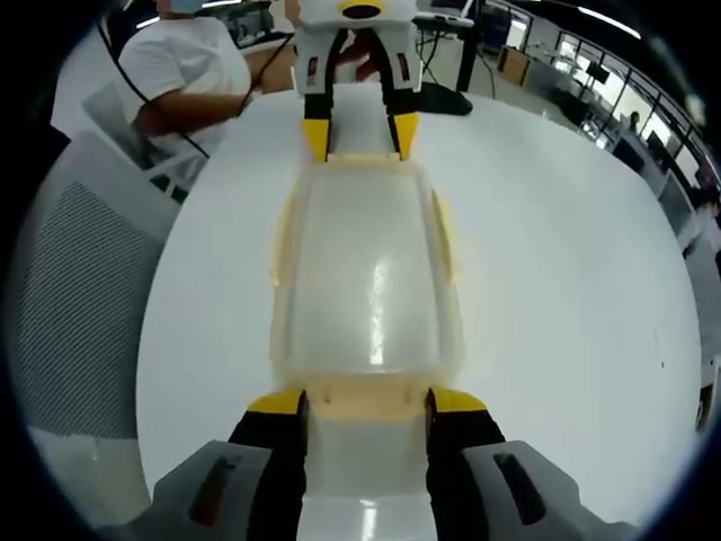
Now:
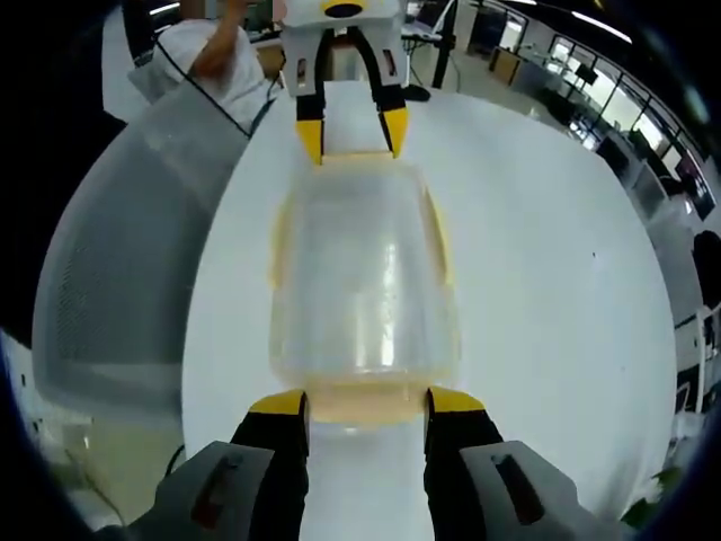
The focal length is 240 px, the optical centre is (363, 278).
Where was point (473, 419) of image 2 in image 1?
on the gripper
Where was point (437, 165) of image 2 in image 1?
[510, 272]
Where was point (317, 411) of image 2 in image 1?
moved
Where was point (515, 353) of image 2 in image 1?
out of view
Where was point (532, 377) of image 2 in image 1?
out of view
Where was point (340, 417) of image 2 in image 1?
moved
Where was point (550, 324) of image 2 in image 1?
[595, 497]
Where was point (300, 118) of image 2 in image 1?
moved
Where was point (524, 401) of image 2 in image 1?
out of view
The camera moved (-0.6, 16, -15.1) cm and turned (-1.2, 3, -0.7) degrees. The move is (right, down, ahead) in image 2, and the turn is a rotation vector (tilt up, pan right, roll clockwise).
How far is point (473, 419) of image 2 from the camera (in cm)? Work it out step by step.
Same point in image 1: it moves with the camera, so can't triangulate
Estimated depth ≈ 7.3 cm
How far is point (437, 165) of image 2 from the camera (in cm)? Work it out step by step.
Same point in image 1: (510, 272)
Lens distortion: too large to triangulate
Estimated depth ≈ 31.1 cm
